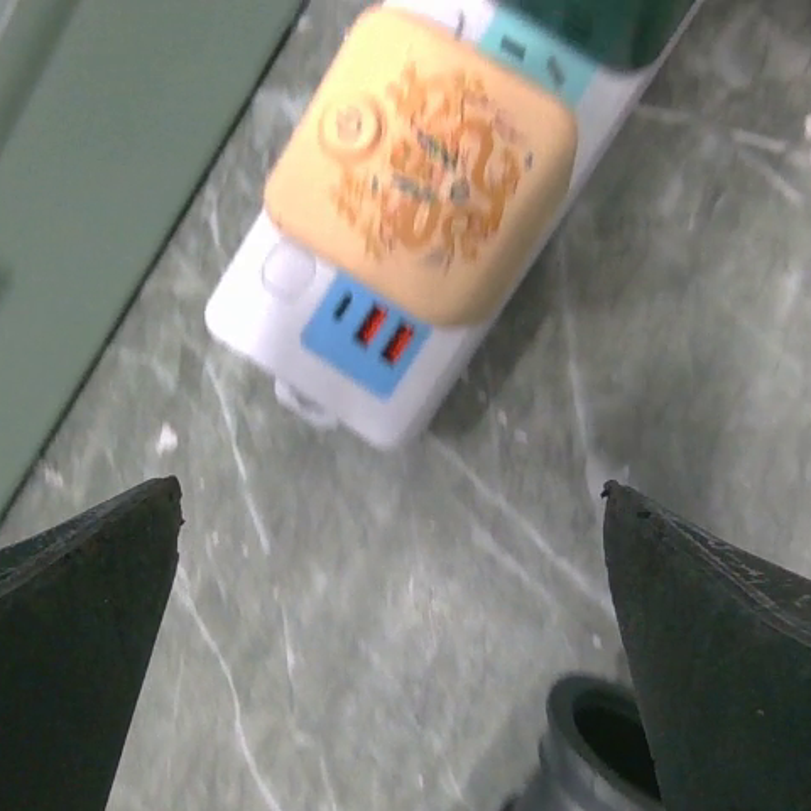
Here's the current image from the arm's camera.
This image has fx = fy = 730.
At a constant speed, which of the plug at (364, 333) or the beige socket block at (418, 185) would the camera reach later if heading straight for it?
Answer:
The plug.
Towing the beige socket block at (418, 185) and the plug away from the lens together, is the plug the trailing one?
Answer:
No.
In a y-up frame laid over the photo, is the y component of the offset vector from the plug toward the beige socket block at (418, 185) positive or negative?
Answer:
Positive.
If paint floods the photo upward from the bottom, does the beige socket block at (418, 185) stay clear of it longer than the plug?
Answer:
Yes.
